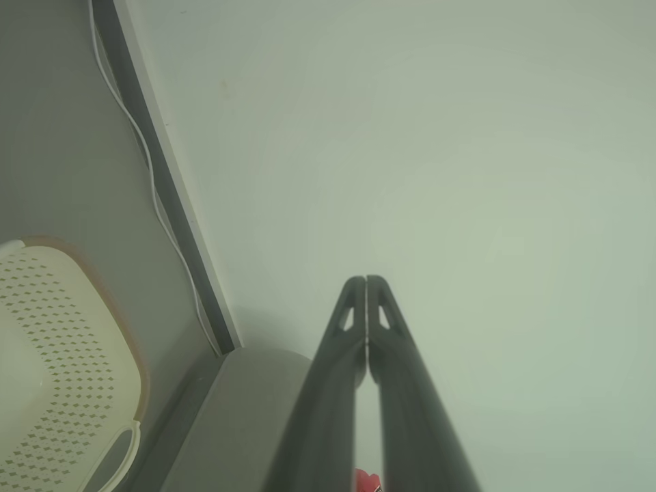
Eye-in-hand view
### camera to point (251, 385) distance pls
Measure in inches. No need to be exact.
29 in

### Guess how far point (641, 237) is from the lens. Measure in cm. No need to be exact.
65 cm

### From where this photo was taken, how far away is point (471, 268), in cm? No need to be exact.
76 cm

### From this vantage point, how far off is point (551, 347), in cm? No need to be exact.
81 cm

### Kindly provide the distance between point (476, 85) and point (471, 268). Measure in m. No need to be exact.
0.39 m

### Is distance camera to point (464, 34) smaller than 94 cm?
yes

